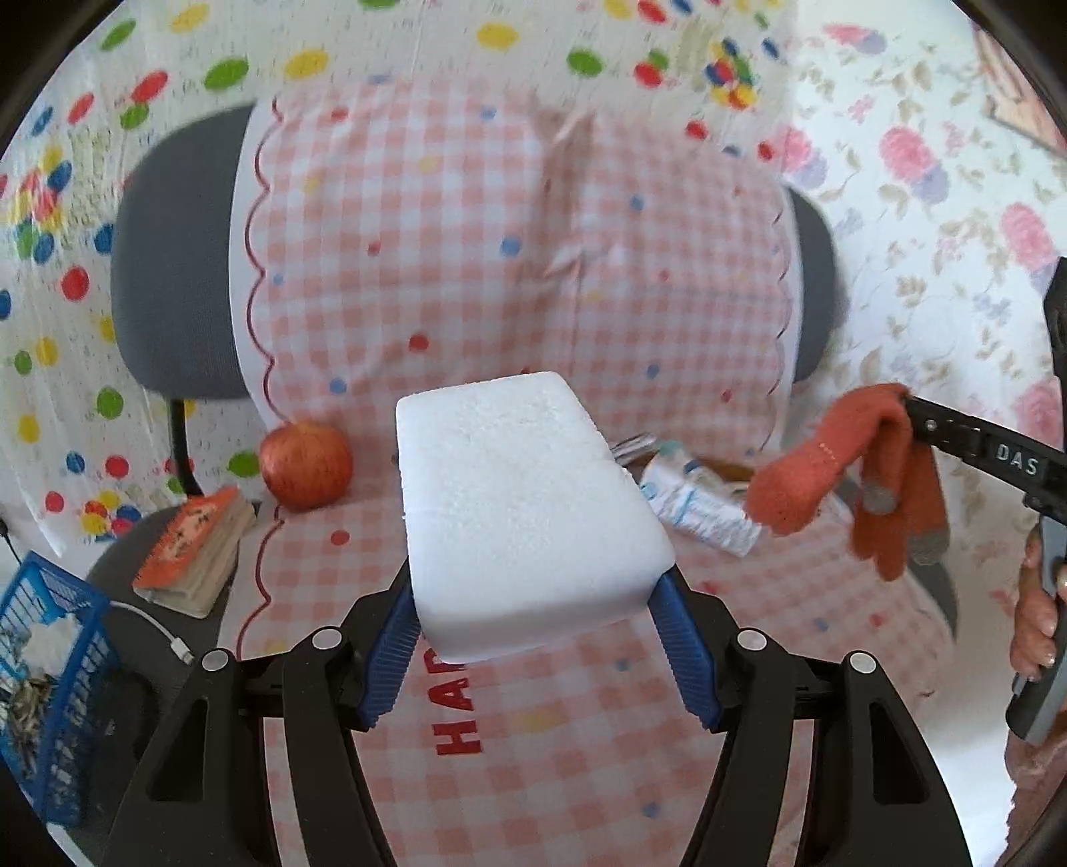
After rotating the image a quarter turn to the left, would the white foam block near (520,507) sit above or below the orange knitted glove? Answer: below
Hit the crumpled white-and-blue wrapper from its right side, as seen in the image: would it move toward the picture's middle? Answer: yes
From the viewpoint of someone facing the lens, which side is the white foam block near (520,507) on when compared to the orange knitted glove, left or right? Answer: right
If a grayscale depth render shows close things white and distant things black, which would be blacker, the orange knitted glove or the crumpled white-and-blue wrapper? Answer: the crumpled white-and-blue wrapper
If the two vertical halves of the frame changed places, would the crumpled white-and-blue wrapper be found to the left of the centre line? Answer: yes
